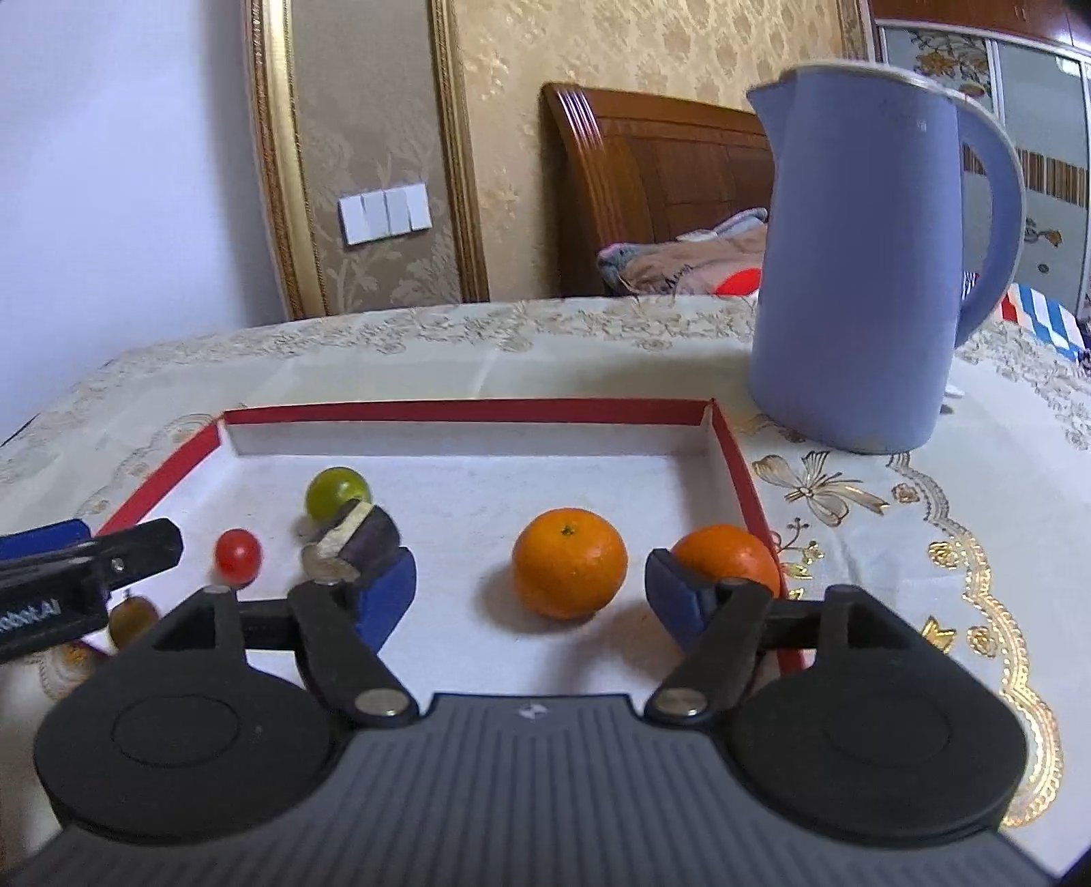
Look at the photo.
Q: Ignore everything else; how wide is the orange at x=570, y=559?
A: Looks like 0.043 metres.
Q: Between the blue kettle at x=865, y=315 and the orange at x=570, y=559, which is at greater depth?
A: I think the blue kettle.
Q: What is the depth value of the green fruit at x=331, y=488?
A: Roughly 0.232 metres.
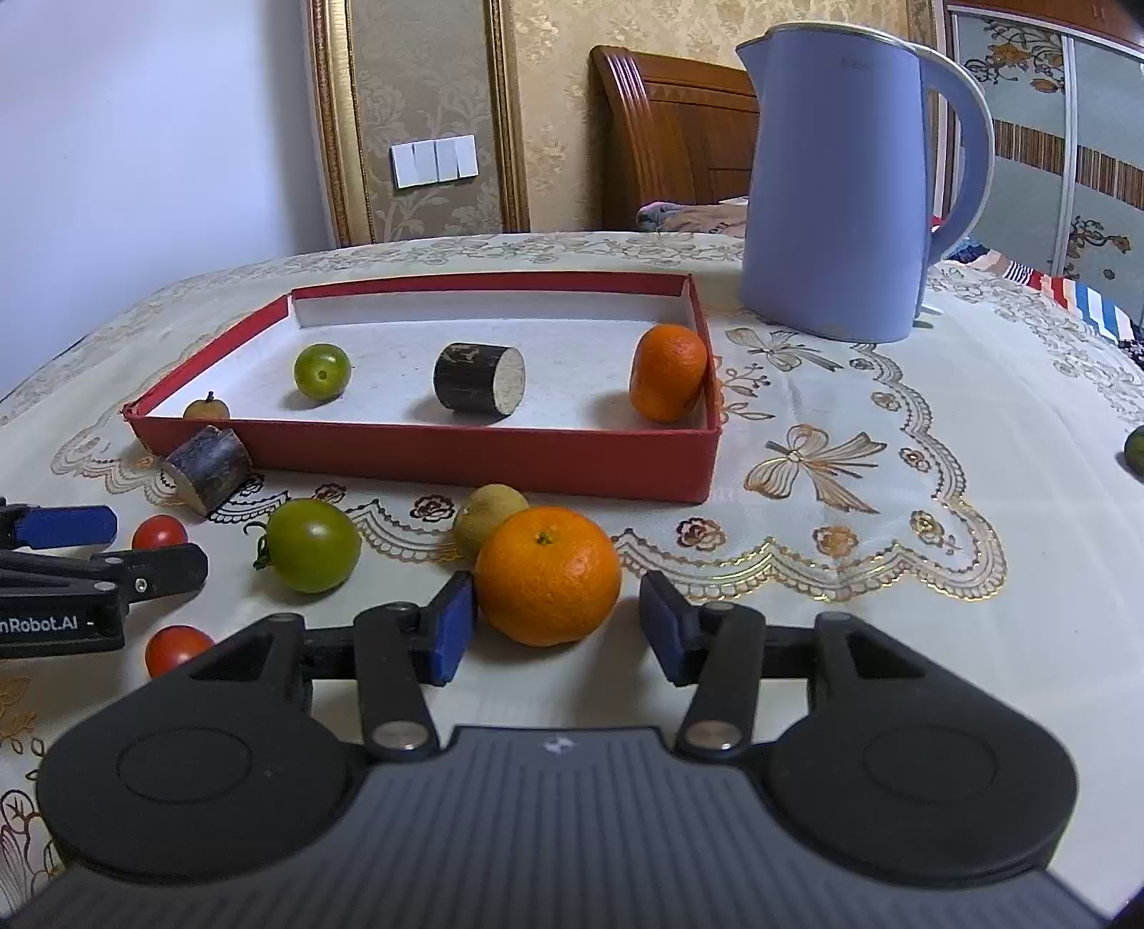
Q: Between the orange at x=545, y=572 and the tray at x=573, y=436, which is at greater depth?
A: I think the tray.
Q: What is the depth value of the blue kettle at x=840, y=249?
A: Roughly 0.312 metres.
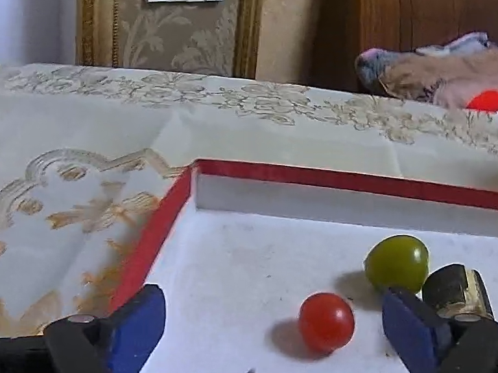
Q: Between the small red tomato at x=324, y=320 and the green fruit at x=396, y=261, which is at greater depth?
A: I think the green fruit.
